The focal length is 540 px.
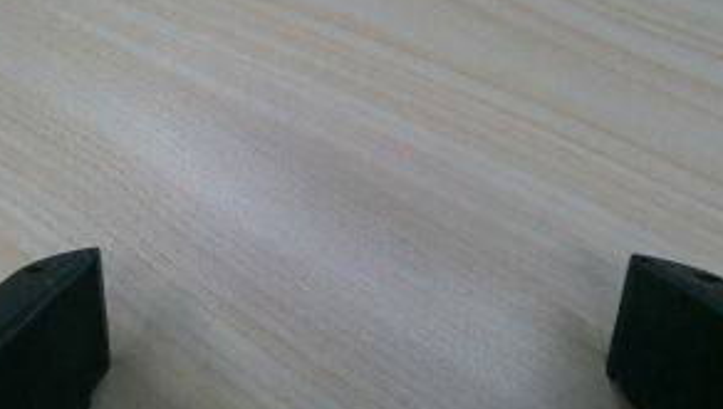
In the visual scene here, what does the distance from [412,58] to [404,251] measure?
0.053 metres

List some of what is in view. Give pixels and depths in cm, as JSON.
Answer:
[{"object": "bare table", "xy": [337, 83], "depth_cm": 13.2}]

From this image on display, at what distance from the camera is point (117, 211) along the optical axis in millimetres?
109

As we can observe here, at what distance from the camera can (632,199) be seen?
0.123m

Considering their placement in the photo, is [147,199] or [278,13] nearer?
[147,199]

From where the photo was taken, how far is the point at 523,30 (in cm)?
14.6

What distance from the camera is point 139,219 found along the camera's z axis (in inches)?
4.27

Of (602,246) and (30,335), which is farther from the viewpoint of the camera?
(602,246)

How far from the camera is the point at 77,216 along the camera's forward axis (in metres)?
0.107

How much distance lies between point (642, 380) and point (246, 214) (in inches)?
3.00

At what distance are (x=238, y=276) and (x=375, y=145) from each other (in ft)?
0.142

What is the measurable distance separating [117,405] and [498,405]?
6.9 cm

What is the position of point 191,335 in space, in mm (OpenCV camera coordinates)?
(-32, 25, 98)

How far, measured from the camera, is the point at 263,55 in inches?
5.27

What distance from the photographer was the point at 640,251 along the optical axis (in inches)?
4.59

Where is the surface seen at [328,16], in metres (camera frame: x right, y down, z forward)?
(-0.009, -0.049, 0.143)

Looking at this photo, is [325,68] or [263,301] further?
[325,68]

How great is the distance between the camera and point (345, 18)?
143mm
